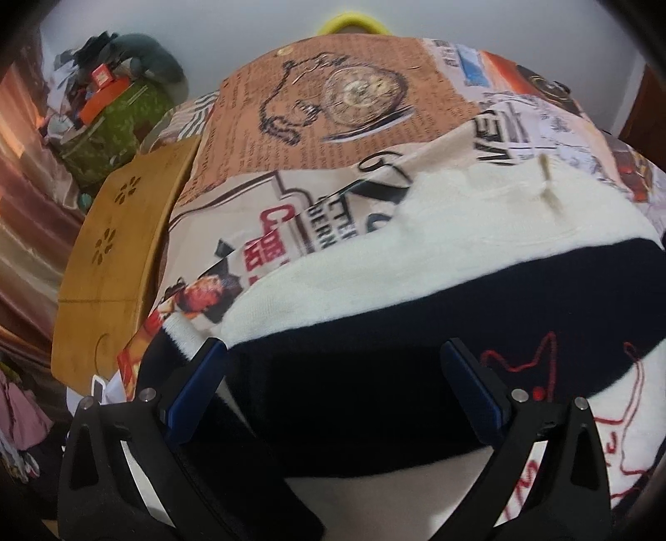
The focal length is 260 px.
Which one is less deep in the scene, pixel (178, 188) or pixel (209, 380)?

pixel (209, 380)

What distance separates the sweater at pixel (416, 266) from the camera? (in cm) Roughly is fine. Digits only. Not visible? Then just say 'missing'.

15

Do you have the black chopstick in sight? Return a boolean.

False

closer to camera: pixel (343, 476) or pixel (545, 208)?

pixel (343, 476)

